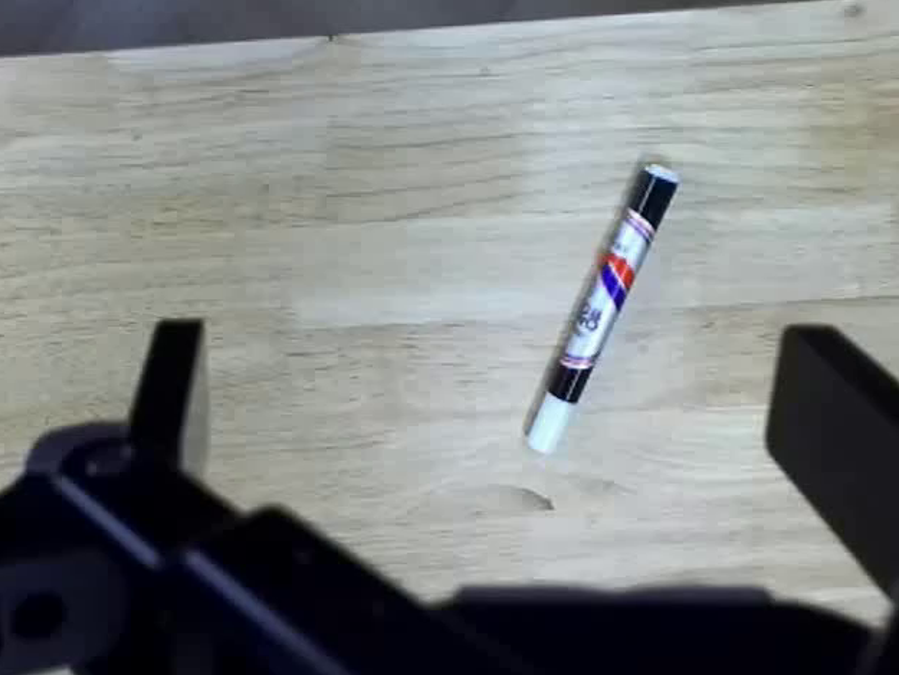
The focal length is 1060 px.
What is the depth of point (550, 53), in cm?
47.6
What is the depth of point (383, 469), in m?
0.53
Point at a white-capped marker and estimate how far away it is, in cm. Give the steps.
Position in the image: (603, 301)
Endpoints: (535, 450), (664, 165)
Size in pixels = √((664 - 535)² + (450 - 165)²) = 313 px
Real size ≈ 14.8 cm
Depth = focal length × real size / size in pixels = 1060 × 14.8 / 313 = 50.1 cm
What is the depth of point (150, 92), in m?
0.49
